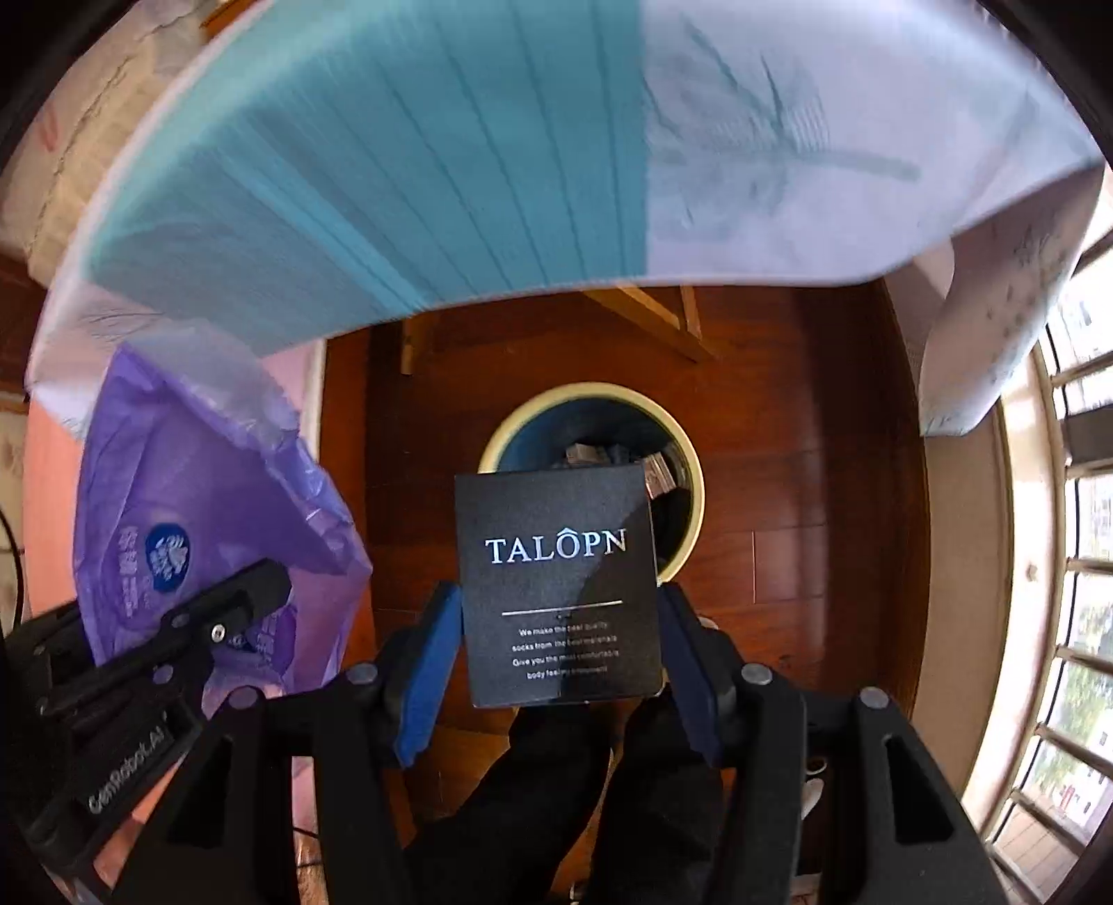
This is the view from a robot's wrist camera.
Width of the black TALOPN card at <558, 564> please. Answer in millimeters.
56 mm, roughly.
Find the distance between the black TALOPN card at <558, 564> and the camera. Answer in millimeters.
Looks like 121 mm.
